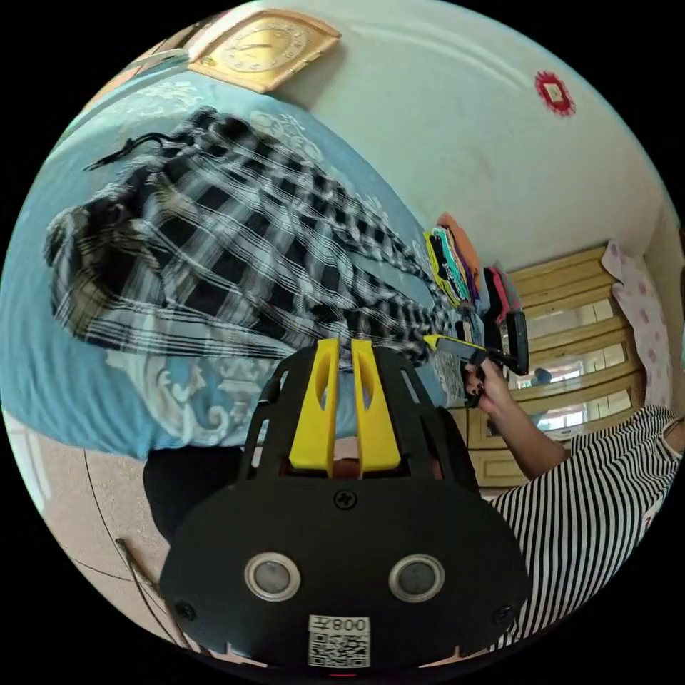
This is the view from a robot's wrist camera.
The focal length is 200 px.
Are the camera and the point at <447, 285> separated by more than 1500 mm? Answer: no
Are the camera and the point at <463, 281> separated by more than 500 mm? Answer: yes
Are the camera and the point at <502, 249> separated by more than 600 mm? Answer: yes
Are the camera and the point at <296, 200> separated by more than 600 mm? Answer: no
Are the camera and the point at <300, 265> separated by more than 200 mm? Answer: yes
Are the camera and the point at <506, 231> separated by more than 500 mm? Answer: yes
